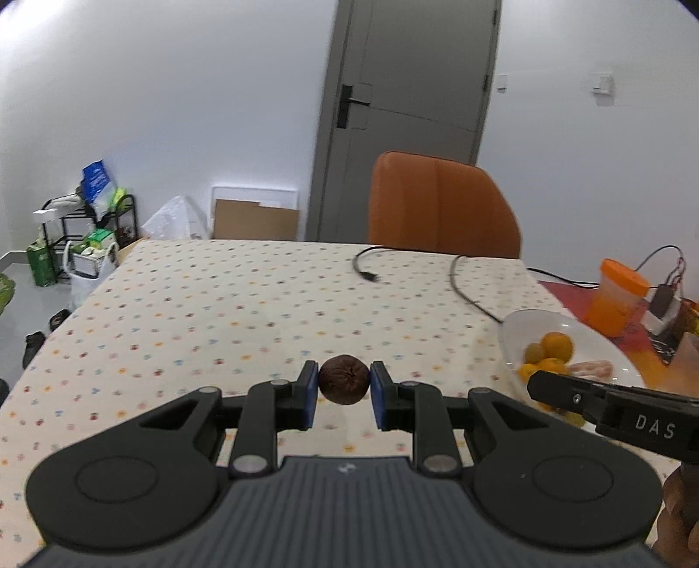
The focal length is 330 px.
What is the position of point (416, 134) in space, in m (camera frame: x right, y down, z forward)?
(0.368, -0.829, 1.544)

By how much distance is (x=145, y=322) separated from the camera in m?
0.294

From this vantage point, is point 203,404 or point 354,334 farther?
point 354,334

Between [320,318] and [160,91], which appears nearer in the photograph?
[320,318]

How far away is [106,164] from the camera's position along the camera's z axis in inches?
53.62

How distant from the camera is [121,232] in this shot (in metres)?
1.465

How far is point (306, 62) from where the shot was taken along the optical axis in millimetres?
1301

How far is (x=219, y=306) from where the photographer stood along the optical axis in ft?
1.116

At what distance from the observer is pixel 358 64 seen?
132.7cm

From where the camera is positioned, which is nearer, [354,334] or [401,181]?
[354,334]

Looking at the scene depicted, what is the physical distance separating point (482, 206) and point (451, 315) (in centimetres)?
48.4

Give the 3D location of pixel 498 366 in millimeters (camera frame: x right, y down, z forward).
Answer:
(161, 79, 314)

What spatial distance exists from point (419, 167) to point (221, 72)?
127.2 cm

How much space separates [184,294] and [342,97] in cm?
144.3

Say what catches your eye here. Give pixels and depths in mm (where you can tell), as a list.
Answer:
- orange-lidded cup [618,297]: 384 mm
- orange chair [441,210]: 735 mm
- cluttered rack [79,235]
- dotted tablecloth [245,306]: 349 mm
- black cable [454,283]
- small brown wrinkled fruit [344,386]: 137 mm

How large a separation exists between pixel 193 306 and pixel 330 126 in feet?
4.682

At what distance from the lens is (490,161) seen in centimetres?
151.0

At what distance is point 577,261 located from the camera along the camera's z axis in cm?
96.2
